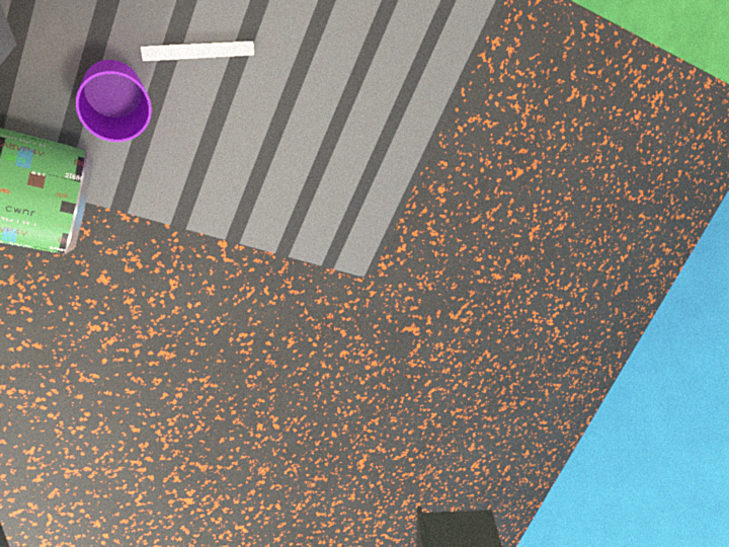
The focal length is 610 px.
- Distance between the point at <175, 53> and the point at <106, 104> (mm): 54 mm
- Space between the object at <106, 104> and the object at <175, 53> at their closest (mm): 8 mm
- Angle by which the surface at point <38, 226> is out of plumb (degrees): 78°
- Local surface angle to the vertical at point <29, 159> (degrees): 36°
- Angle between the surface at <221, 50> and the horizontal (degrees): 0°
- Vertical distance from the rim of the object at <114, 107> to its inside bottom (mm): 45 mm
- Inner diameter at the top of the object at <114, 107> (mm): 37 mm
